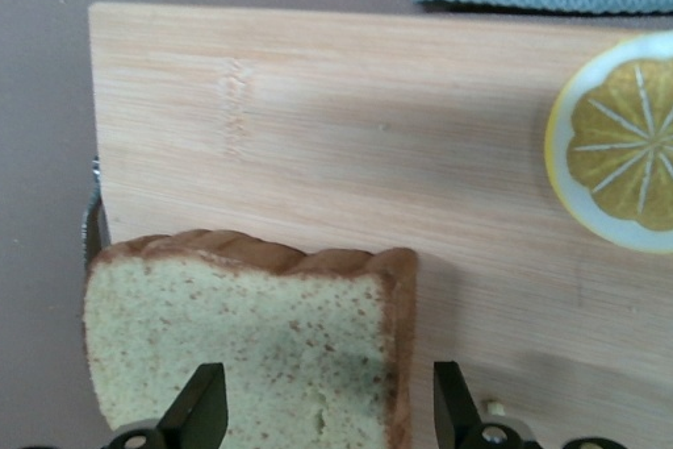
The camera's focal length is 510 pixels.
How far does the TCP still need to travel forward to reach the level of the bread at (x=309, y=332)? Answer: 0.013 metres
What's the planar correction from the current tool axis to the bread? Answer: left 0.008 metres; up 0.011 metres
